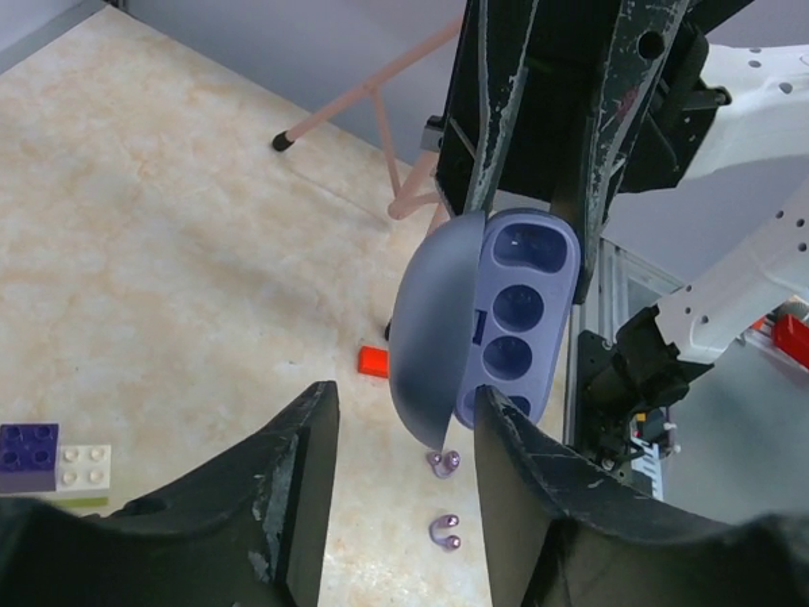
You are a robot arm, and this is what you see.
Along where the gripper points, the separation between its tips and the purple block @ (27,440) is 9.4 centimeters.
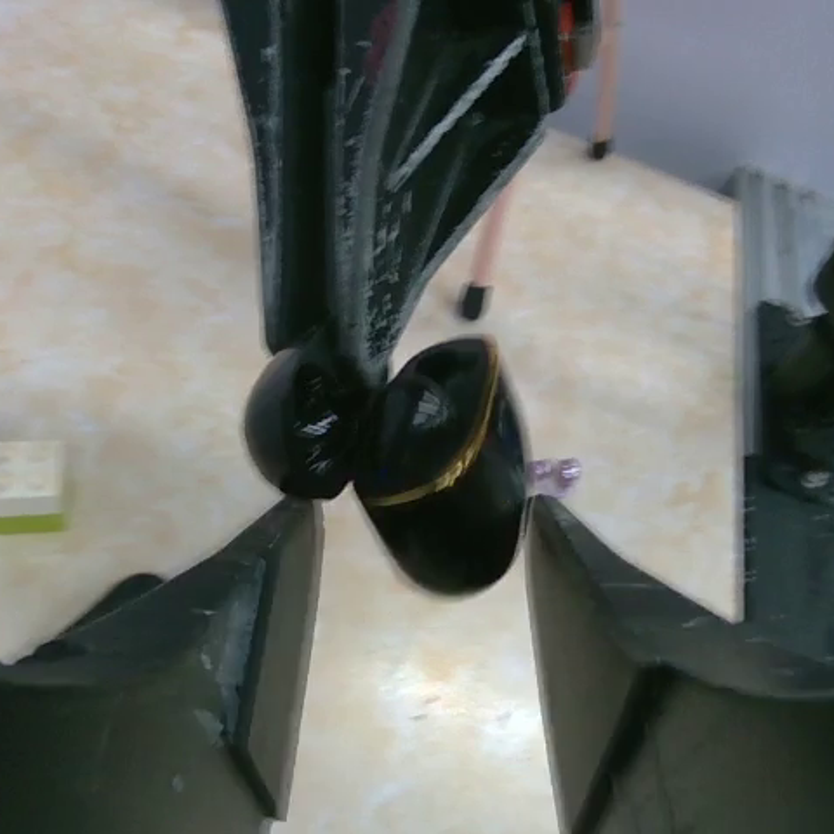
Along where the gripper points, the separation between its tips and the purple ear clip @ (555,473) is 20.6 centimeters.
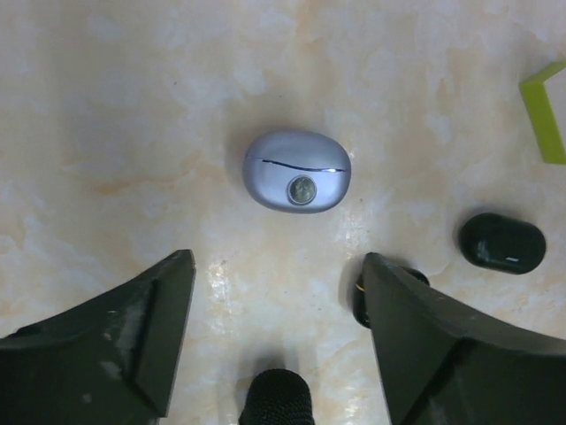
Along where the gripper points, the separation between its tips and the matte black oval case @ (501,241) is 7.1 centimeters.
